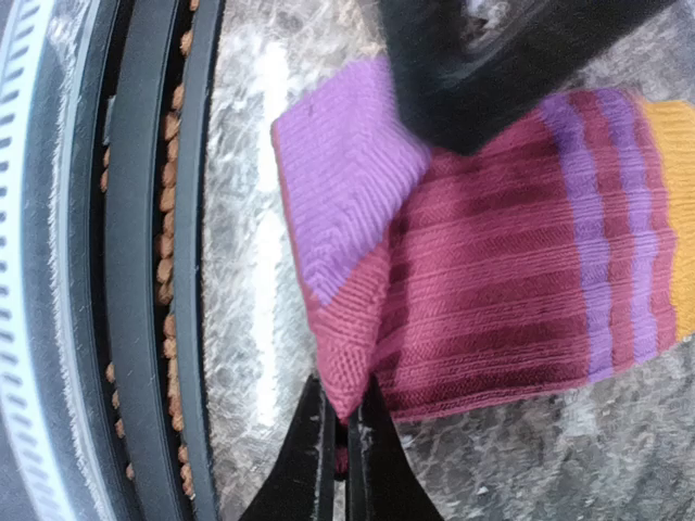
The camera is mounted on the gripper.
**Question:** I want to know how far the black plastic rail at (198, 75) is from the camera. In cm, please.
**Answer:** 10.5

